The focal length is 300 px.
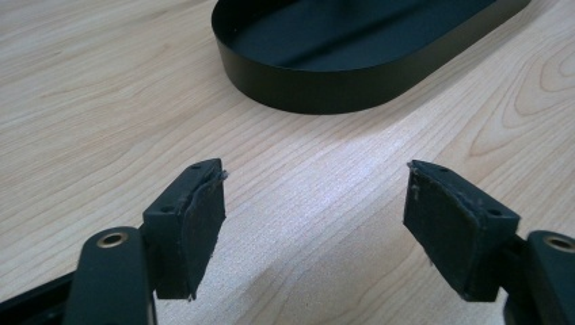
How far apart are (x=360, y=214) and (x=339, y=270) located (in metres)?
0.027

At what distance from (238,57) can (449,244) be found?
0.141 m

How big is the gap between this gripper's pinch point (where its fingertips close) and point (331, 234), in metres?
0.031

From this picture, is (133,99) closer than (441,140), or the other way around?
(441,140)

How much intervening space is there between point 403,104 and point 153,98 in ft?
0.529

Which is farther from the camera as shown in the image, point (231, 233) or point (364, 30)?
point (364, 30)

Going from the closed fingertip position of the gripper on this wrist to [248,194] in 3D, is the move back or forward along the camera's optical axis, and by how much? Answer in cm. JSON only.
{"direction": "forward", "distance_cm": 3.2}

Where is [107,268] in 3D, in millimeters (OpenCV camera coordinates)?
(-34, 20, 56)

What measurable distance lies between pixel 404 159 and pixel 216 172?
0.101 metres

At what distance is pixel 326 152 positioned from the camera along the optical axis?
15.8 cm

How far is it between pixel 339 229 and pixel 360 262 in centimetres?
1.6

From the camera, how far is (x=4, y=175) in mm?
164

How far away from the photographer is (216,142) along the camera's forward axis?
0.168 metres

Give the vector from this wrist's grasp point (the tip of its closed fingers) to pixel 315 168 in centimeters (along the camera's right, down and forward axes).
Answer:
(0.5, -0.4, 3.8)

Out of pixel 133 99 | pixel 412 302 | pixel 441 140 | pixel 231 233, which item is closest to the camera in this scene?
pixel 412 302

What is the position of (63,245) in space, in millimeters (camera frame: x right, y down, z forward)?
(-104, 38, 135)

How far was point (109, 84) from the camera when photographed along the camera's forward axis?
0.211 metres

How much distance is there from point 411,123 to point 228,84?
0.391ft

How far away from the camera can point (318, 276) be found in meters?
0.119

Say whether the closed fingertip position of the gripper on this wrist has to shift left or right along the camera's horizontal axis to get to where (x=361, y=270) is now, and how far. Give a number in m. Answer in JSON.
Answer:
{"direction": "right", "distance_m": 0.020}

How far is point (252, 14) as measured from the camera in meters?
0.243

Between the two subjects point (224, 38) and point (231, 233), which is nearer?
point (231, 233)

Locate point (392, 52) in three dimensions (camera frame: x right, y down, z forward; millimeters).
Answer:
(74, -78, 207)

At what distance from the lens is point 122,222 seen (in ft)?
0.461

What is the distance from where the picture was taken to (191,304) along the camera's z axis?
0.116m

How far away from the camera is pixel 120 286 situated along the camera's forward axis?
52mm

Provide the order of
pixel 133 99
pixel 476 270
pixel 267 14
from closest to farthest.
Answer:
pixel 476 270, pixel 133 99, pixel 267 14
